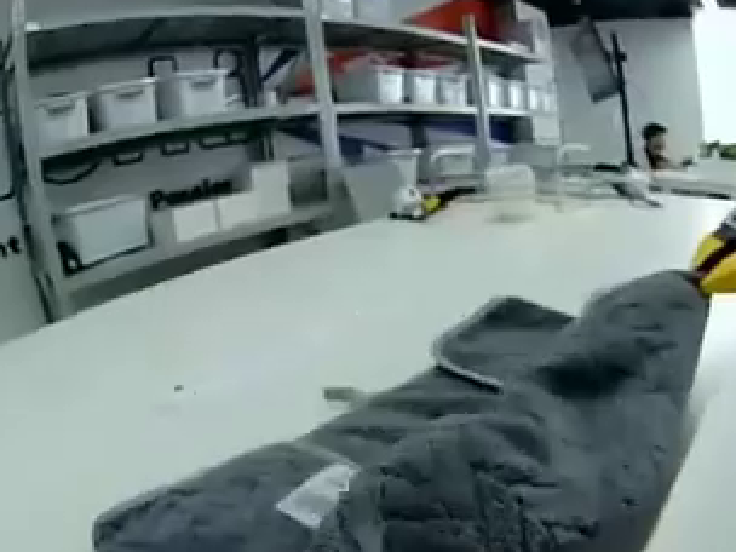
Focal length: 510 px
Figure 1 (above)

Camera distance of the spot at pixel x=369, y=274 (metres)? Approx. 0.79 m
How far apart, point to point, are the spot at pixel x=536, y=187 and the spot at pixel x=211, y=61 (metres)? Approx. 2.41 m
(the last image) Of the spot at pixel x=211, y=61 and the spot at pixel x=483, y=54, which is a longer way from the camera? The spot at pixel x=483, y=54
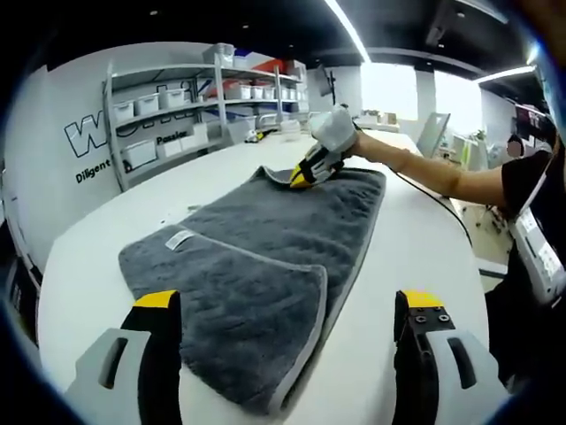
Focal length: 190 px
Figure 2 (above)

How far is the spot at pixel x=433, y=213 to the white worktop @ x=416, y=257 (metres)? Approx. 0.15 m
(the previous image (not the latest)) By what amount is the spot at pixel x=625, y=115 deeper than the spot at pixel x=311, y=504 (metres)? Approx. 1.88 m
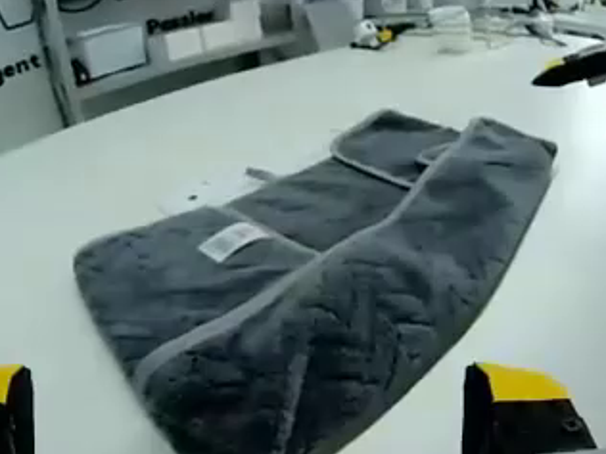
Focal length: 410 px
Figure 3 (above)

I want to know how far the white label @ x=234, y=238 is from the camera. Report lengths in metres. Approx. 0.32 m
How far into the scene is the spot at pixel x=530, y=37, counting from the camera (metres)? Approx. 1.35 m
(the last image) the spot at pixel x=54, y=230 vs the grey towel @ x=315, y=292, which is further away The spot at pixel x=54, y=230
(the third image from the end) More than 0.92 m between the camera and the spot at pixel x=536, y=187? Yes
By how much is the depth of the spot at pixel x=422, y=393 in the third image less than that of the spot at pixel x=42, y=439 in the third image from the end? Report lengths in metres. 0.19 m
